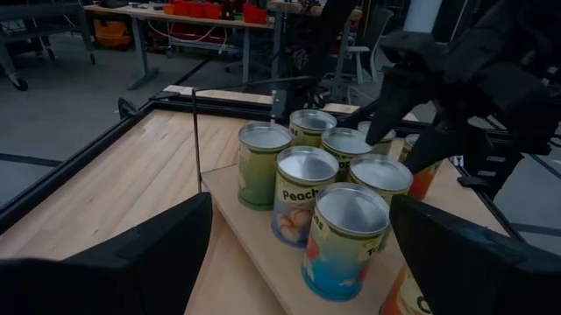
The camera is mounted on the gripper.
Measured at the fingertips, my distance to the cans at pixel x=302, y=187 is 184mm.
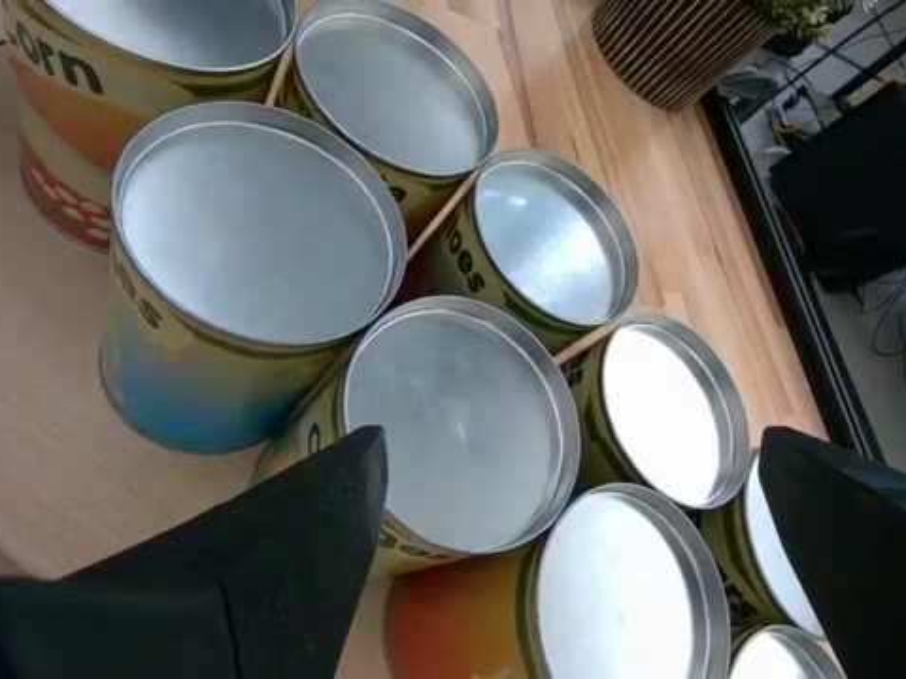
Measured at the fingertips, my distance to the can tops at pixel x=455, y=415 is 59mm.
